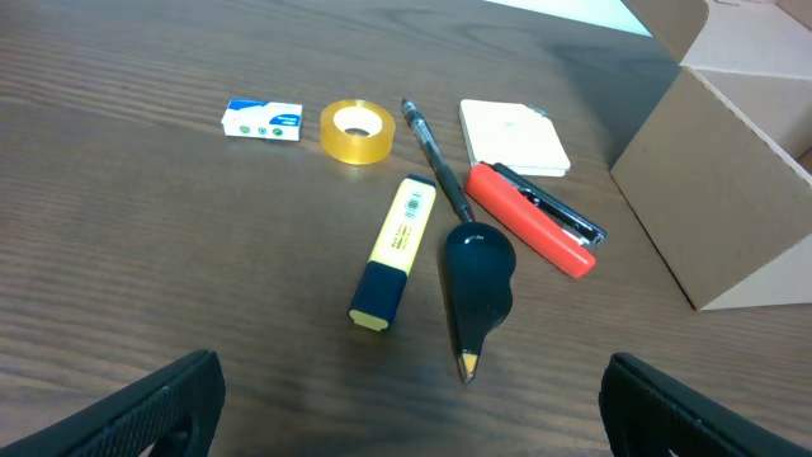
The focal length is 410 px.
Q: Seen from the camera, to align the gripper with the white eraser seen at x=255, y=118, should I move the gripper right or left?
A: left
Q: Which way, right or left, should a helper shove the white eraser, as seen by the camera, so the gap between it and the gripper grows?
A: left
